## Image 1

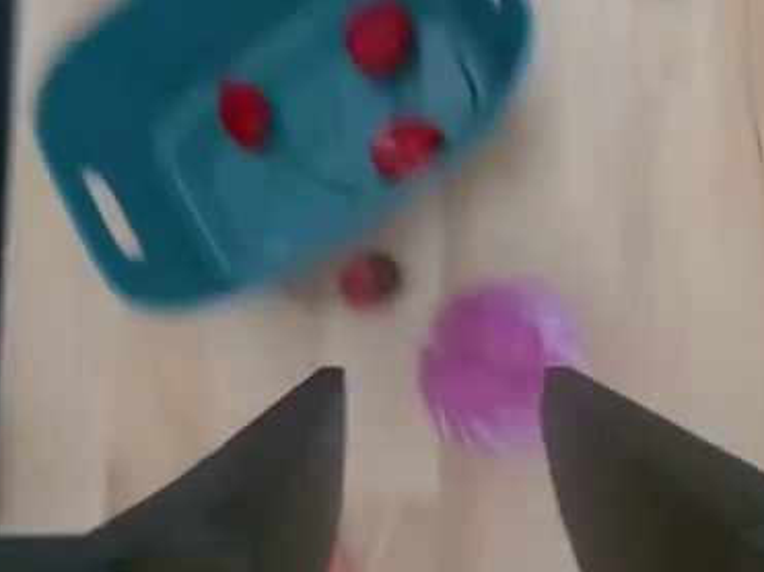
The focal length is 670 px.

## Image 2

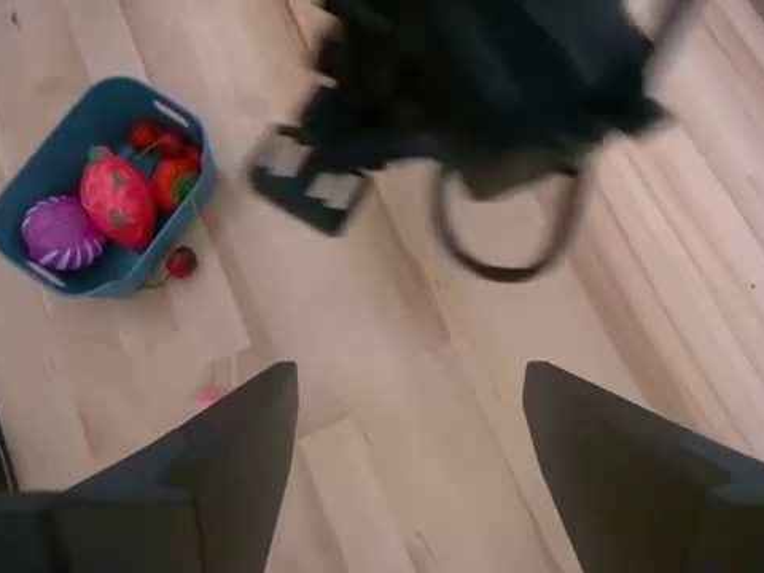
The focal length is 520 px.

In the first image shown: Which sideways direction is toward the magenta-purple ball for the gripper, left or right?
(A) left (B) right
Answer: B
